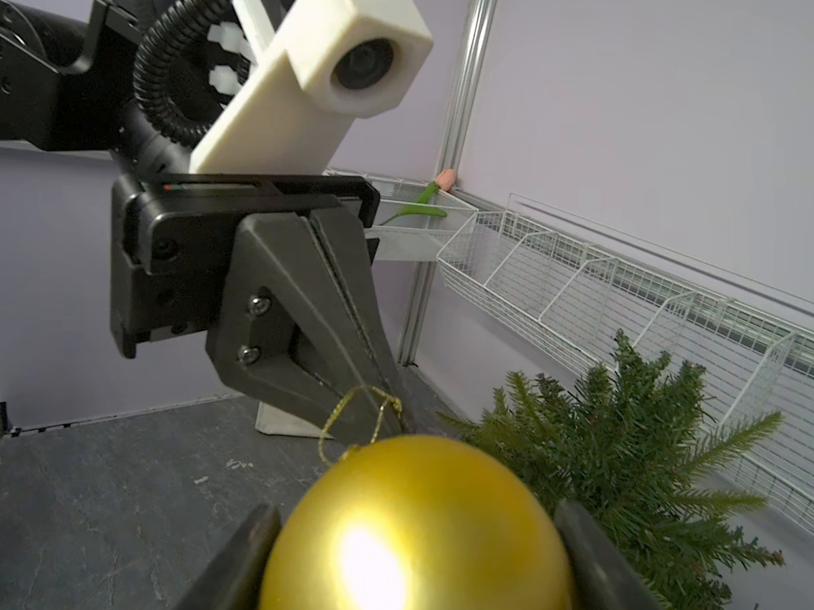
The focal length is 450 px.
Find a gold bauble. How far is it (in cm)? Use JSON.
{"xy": [418, 593], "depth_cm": 6.6}
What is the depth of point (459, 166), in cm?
95.8
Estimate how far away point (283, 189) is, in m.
0.162
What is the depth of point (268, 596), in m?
0.074
